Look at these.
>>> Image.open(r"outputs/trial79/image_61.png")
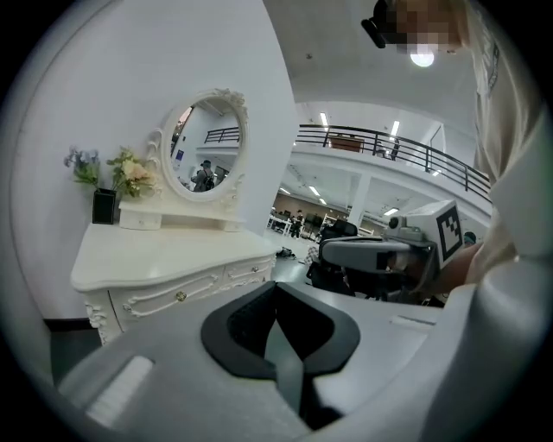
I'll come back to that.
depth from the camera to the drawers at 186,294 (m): 0.353
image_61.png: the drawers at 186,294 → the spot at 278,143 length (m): 1.368
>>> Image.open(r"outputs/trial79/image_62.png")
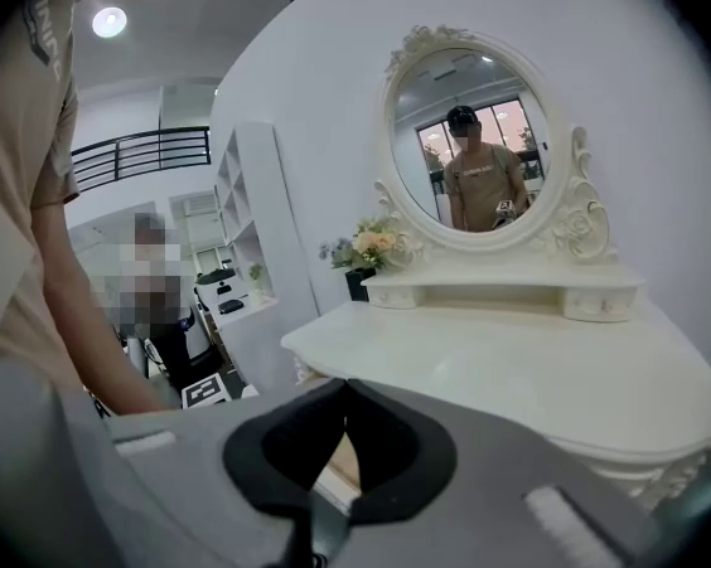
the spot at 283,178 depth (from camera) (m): 1.089
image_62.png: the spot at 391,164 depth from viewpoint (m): 0.578
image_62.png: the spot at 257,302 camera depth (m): 1.134
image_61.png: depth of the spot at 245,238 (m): 0.848
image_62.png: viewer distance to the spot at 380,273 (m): 0.702
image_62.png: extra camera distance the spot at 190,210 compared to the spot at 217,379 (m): 2.640
